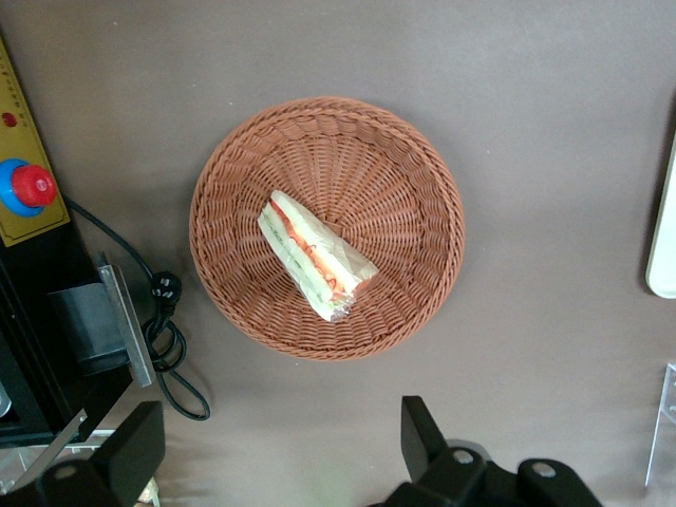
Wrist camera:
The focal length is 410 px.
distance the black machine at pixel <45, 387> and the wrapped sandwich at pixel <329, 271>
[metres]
0.307

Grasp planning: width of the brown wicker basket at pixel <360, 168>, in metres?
0.291

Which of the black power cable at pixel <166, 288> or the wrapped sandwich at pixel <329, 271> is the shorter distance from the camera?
wrapped sandwich

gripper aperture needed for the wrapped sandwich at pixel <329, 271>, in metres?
0.064

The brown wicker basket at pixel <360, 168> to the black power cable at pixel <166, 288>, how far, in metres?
0.263

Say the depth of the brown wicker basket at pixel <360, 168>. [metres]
0.451

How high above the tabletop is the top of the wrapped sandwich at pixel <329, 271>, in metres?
0.120

